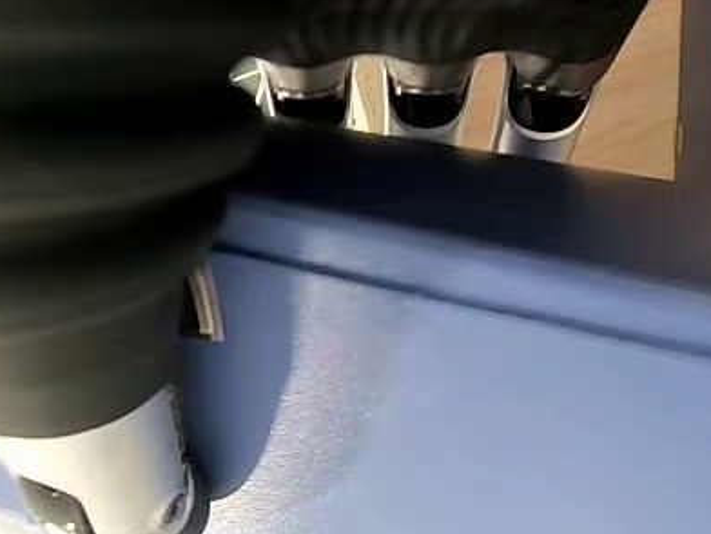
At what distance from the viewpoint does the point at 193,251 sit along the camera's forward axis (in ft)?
0.232

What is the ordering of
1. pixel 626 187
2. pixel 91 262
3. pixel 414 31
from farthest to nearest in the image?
pixel 626 187 → pixel 414 31 → pixel 91 262

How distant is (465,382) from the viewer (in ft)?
0.283

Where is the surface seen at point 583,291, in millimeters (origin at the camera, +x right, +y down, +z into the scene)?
(29, 4, 78)

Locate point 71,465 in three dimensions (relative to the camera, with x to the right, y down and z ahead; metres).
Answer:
(-0.038, 0.026, 0.070)

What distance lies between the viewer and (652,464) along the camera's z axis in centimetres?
8.7

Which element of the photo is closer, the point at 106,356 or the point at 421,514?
the point at 106,356

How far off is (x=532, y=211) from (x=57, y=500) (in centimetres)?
8.0

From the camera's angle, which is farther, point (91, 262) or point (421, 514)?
point (421, 514)

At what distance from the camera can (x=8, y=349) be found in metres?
0.059

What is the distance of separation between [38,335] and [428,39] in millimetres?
63

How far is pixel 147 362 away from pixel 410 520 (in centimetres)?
5.8

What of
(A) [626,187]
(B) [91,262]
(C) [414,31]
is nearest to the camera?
(B) [91,262]

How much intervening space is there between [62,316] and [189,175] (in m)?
0.021

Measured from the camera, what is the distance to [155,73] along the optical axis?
0.187ft

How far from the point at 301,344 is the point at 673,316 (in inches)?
1.96

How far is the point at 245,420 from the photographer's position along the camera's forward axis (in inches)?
3.79

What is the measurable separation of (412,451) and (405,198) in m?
0.041

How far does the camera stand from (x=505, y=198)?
0.296 ft

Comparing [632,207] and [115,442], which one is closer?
[115,442]

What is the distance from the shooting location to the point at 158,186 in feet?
0.201

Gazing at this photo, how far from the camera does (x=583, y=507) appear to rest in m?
0.093

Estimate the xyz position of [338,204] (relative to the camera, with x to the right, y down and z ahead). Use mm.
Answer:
(-3, -8, 80)
